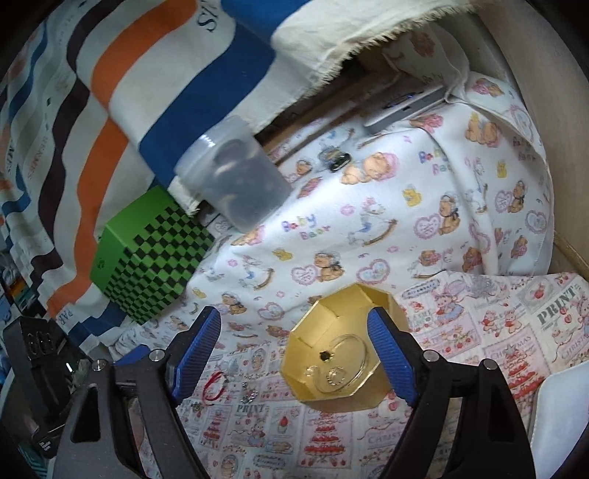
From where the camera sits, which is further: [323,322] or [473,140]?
[323,322]

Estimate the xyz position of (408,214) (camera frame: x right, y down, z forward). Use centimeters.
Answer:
(9.5, -2.8, 17.2)

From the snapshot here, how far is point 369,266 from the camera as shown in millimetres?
217

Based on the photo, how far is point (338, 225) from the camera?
186 millimetres

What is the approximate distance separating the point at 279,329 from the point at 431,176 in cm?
25.1

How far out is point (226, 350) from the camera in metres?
0.347

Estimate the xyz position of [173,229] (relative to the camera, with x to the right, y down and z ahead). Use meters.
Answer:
(-0.171, -0.026, 0.287)

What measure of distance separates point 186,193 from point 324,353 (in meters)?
0.243

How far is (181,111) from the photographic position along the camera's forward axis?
20.3 cm

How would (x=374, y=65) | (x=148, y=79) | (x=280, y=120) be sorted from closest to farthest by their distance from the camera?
1. (x=148, y=79)
2. (x=374, y=65)
3. (x=280, y=120)

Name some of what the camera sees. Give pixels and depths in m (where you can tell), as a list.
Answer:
- grey lidded plastic jar (239,177): 0.201 m
- gold octagonal box (331,354): 0.218 m
- striped cloth (129,92)
- red cord bracelet (217,385)

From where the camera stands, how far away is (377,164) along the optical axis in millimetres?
157

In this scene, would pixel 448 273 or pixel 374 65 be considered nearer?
pixel 448 273

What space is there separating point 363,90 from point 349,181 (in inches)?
6.18

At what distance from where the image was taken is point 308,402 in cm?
15.0

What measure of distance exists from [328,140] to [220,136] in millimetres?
129

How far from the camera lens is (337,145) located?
0.239 metres

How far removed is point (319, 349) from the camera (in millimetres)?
236
